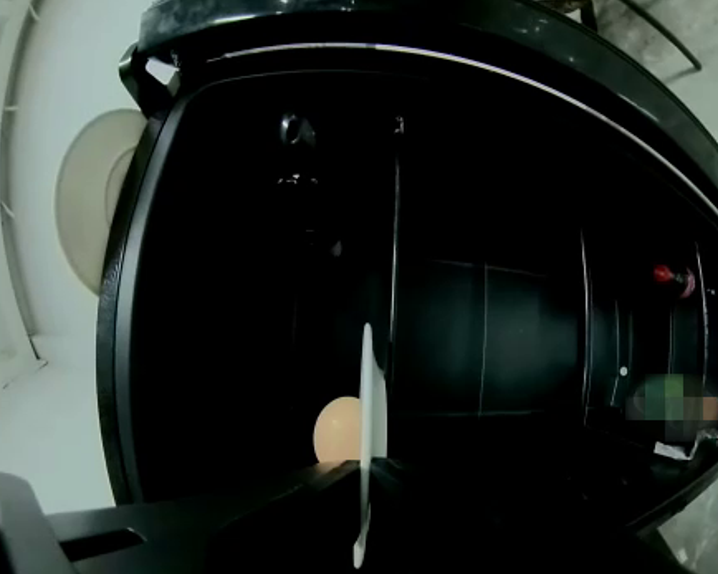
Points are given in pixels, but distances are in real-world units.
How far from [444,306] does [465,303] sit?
0.135ft

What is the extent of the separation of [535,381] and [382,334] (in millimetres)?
315

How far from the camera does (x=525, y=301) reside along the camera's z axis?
1.371 ft

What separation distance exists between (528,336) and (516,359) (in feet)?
0.166

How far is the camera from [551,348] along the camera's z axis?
1.309 feet

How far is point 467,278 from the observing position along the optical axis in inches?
16.71

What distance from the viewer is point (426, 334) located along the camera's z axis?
40.9 centimetres

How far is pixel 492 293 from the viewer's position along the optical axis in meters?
0.421

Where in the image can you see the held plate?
[366, 412]

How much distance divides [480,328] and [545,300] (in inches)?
6.09

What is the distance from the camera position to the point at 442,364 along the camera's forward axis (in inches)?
15.78

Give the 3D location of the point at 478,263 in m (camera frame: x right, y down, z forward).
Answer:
(0.214, -0.047, 0.427)

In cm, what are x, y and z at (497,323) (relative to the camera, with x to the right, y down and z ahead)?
(25.0, 5.9, 41.1)

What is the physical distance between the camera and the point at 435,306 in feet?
1.368

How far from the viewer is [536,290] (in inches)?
16.57
